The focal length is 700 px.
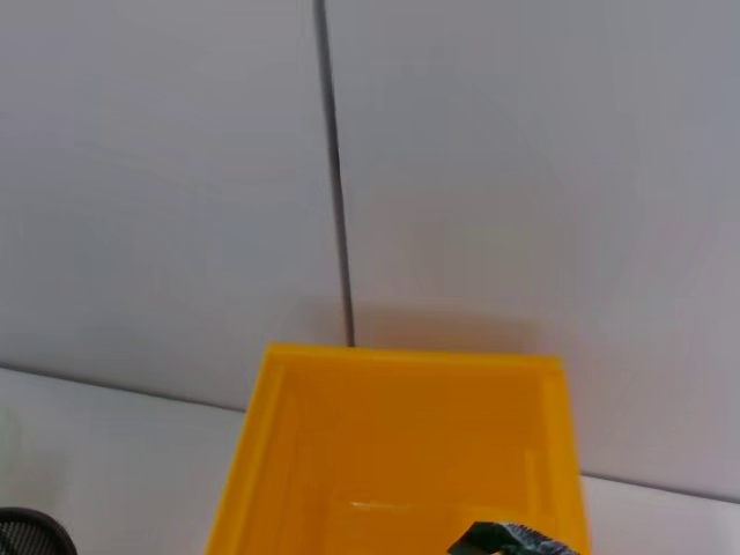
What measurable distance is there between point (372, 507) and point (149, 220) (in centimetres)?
20.3

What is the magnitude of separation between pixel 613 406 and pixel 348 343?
15.1cm

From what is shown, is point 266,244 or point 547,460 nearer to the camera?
point 547,460

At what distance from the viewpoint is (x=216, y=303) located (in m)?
0.408

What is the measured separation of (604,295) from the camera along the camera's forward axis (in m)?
0.337

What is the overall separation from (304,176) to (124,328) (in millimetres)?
188

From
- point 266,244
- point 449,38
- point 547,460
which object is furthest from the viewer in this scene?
point 266,244

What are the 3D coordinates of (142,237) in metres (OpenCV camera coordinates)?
(-0.129, -0.023, 0.387)

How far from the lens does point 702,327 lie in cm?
33.7

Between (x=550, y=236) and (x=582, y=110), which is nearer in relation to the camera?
(x=582, y=110)

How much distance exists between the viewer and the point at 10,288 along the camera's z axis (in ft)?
1.460

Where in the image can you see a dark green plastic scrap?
[509,539]

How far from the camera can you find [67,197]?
0.380 metres

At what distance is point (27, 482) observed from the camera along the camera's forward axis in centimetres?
42.4

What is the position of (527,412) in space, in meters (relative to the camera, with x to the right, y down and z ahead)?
(0.076, 0.068, 0.357)

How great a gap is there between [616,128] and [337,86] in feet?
0.379

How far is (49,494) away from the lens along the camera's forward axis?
0.418 meters

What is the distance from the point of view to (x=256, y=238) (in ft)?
1.202
